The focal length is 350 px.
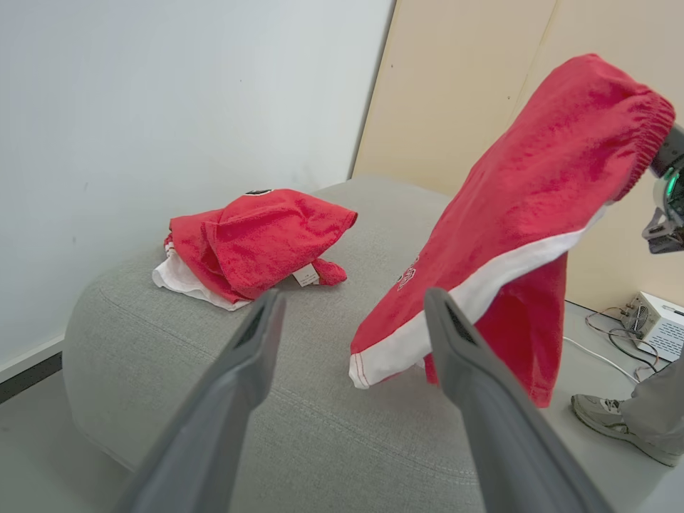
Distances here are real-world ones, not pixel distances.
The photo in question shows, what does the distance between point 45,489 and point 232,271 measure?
45.5 cm

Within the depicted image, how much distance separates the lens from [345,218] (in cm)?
42.2

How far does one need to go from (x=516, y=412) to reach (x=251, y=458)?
33.3cm

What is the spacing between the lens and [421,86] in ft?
4.516

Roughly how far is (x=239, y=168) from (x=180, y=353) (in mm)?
673

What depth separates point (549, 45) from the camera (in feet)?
3.842

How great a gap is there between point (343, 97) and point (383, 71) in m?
0.232

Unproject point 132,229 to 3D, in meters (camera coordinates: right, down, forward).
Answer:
(-0.420, -0.055, 0.694)

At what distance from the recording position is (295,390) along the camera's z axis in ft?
1.103

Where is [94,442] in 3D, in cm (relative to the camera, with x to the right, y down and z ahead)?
(-32.6, 24.4, 43.6)

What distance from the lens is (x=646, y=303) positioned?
4.079 ft

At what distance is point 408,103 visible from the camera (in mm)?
1416

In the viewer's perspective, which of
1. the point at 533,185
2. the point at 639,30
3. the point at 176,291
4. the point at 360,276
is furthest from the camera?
the point at 639,30

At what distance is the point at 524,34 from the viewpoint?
1.189 metres

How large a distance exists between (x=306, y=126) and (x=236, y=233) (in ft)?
2.851

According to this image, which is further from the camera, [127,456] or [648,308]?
[648,308]

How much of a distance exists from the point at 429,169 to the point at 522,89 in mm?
428

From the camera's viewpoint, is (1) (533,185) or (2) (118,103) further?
(2) (118,103)

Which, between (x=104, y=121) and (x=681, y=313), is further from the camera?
(x=681, y=313)

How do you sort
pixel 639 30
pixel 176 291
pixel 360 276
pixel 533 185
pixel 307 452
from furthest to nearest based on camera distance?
pixel 639 30 > pixel 360 276 > pixel 176 291 > pixel 307 452 > pixel 533 185

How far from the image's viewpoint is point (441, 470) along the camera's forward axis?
0.302 m

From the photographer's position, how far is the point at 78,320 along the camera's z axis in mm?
400

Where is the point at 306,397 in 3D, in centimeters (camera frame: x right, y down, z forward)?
(-3.5, 13.8, 33.1)
